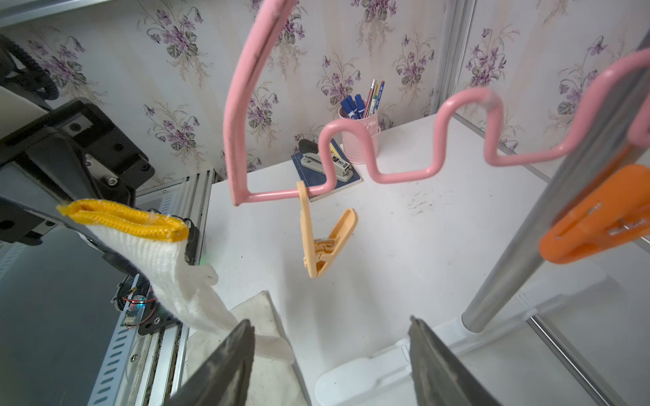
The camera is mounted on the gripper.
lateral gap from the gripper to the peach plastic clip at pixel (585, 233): right: 13 cm
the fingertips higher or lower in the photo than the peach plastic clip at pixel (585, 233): lower
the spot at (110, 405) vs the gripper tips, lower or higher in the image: lower
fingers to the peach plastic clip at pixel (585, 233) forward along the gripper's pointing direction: 3 cm
